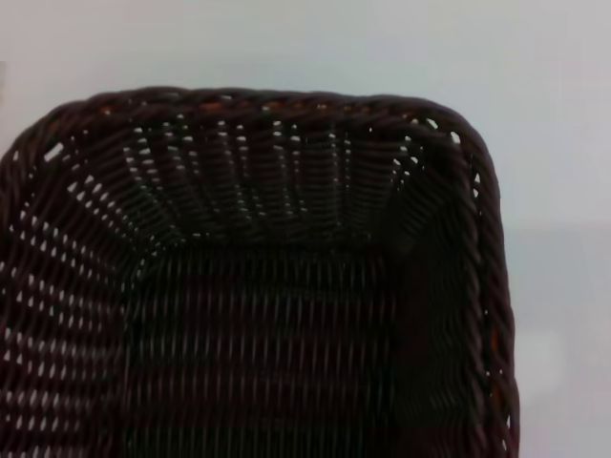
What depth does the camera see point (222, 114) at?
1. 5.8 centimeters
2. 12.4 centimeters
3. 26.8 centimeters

3.

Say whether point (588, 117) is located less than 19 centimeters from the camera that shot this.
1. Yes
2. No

2.

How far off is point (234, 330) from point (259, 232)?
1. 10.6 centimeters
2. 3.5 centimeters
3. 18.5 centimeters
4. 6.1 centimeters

4.

